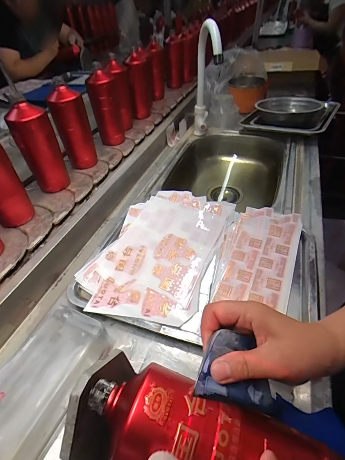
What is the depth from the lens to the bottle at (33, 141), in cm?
59.5
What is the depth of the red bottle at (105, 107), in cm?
76.9
